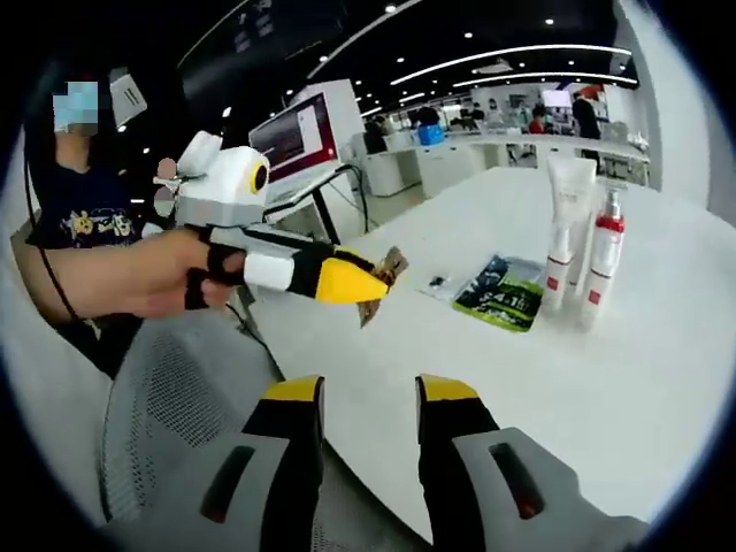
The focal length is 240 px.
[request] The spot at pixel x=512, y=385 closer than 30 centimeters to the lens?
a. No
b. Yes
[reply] b. Yes
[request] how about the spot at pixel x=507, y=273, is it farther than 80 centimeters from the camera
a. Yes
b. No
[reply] b. No
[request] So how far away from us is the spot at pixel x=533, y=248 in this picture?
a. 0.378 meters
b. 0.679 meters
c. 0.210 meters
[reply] a. 0.378 meters
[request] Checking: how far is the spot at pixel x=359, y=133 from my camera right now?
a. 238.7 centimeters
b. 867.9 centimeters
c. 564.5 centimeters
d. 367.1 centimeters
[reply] d. 367.1 centimeters
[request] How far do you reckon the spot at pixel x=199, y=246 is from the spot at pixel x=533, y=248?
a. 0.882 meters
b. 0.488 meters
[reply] b. 0.488 meters
